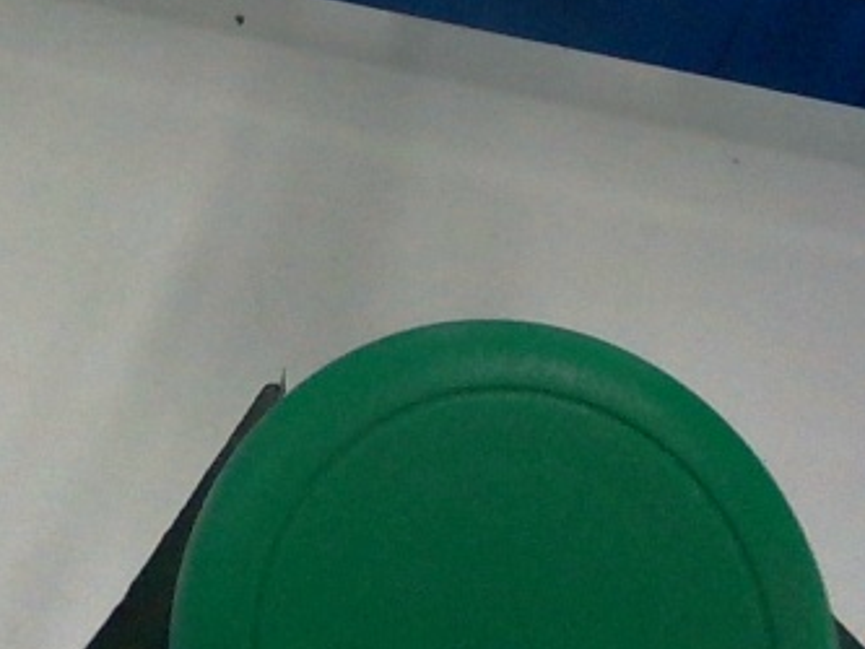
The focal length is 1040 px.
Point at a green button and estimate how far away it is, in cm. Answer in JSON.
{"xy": [507, 569], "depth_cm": 6.4}
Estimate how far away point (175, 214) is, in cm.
36.2
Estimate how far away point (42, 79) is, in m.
0.402
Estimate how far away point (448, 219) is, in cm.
37.1
